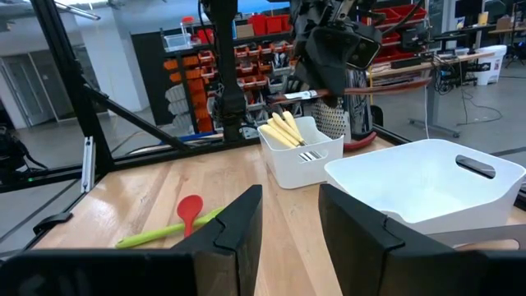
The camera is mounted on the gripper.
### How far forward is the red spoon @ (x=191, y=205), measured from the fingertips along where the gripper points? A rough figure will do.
29 centimeters

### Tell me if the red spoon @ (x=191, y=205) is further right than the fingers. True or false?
false

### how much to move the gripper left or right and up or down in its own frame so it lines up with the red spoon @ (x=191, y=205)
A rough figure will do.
13 centimeters to the left, then 18 centimeters down

